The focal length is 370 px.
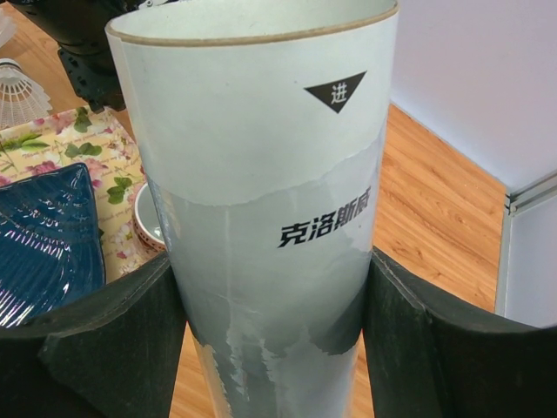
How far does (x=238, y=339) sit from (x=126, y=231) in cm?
31.4

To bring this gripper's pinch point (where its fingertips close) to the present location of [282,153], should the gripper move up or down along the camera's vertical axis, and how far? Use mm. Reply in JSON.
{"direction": "up", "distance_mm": 28}

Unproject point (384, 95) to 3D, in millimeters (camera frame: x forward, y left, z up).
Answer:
(82, -23, 25)

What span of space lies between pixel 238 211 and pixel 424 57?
2.138 ft

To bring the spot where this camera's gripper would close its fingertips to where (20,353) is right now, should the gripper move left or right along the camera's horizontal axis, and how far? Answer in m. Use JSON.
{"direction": "left", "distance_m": 0.025}

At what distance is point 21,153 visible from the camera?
0.374m

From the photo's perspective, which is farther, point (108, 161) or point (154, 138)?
point (108, 161)

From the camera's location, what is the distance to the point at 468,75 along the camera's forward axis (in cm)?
61.8

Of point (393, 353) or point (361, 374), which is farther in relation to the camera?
point (361, 374)

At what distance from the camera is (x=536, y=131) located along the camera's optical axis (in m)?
0.640

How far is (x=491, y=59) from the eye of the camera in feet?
1.928

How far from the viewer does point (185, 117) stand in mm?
69

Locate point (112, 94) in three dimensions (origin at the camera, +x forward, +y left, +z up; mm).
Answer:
(332, 150, 103)

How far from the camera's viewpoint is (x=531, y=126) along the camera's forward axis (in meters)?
0.637

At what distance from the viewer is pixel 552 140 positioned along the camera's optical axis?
0.641 metres

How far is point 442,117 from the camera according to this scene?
68.7cm

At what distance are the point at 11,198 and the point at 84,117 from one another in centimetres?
13.3

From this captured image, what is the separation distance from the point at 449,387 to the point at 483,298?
563 millimetres

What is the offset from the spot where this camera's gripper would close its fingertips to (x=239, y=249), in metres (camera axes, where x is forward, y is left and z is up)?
(-0.065, 0.000, 0.008)

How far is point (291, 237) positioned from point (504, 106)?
688mm

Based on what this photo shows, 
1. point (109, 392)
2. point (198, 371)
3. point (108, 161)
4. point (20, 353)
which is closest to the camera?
point (20, 353)

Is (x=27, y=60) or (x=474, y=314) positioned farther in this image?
(x=27, y=60)

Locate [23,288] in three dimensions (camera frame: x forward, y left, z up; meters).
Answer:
(0.306, 0.214, -0.067)

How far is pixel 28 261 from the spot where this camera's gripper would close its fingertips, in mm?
268

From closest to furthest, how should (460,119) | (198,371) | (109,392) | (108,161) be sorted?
(109,392) < (198,371) < (108,161) < (460,119)

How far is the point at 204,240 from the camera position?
86 mm

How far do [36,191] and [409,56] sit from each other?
58.6 cm
